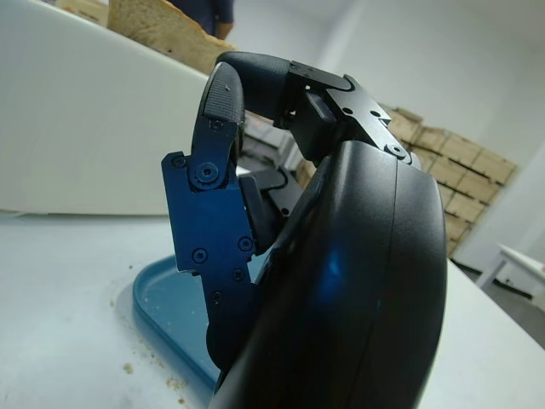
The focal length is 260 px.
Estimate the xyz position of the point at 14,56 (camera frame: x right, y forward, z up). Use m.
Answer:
(-0.160, 0.158, 0.092)

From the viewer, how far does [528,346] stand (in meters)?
0.419

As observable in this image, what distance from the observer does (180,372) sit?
0.496 ft

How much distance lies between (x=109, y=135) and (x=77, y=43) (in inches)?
2.66

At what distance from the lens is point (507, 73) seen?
231.8 centimetres

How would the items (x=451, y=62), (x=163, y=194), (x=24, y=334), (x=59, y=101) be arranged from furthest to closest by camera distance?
1. (x=451, y=62)
2. (x=163, y=194)
3. (x=59, y=101)
4. (x=24, y=334)

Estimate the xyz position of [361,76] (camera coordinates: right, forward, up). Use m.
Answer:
(0.935, 2.492, 1.216)

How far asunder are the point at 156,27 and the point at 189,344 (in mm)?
269

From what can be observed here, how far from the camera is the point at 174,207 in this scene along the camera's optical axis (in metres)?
0.077

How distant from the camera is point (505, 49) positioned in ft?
7.411

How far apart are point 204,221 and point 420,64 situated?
3.046 meters

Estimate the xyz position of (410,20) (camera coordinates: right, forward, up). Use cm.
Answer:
(131.9, 229.6, 164.3)

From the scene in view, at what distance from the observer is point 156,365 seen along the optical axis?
15.1 centimetres

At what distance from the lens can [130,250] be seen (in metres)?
0.224

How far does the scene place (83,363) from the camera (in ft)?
0.445

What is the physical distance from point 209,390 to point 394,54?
9.765ft

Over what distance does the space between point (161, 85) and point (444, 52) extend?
3029 mm

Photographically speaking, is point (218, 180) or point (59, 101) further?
point (59, 101)

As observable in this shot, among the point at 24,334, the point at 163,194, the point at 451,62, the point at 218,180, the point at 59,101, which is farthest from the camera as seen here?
the point at 451,62

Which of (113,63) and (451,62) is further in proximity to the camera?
(451,62)

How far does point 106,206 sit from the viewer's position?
0.241m

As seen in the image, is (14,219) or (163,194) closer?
(14,219)

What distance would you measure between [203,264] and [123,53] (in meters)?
0.200
